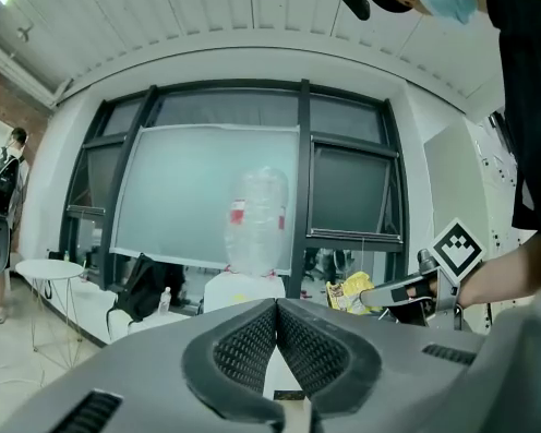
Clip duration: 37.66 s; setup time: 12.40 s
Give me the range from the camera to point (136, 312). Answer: 89 centimetres
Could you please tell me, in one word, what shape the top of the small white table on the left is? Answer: Round
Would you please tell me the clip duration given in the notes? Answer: The clip duration is 37.66 s.
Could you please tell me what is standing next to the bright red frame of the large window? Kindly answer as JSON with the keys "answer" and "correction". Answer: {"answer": "A large clear plastic-wrapped bottle on a white base stands in front of the window.", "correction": "The window frame is dark grey or black, not bright red."}
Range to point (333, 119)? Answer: 158 centimetres
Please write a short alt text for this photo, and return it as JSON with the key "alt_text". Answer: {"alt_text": "Wide-angle view from a gripper in a white room with a large dark-framed window, a small white table and a yellow packet held by another gripper."}
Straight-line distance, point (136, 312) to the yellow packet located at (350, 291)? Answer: 138 centimetres
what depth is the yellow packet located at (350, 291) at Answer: 27 centimetres
